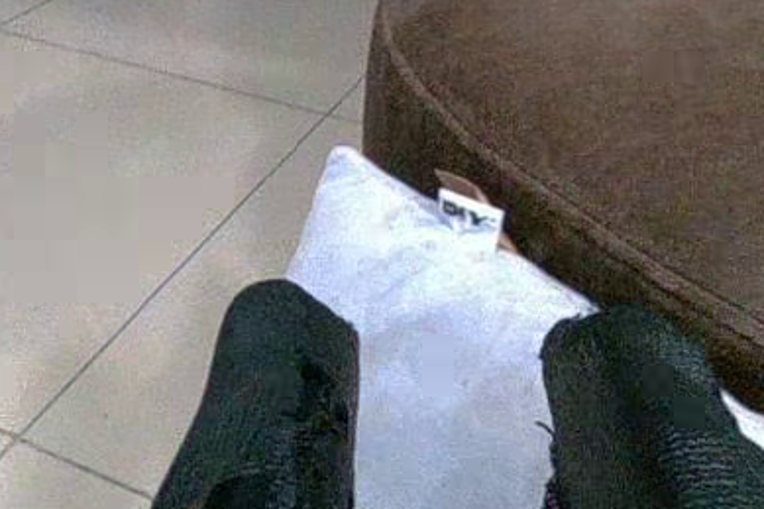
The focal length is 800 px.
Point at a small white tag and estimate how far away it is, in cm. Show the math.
Location: (472, 217)
Edge pixels: (440, 209), (499, 231)
Size in the image = sqrt((499 - 440)^2 + (231 - 209)^2) = 63 px
Actual size: about 2.3 cm
Distance from the camera = focal length * actual size / size in the image = 800 * 2.3 / 63 = 29.2 cm
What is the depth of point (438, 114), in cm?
34.1
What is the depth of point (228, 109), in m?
0.985
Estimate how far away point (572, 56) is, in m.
0.319
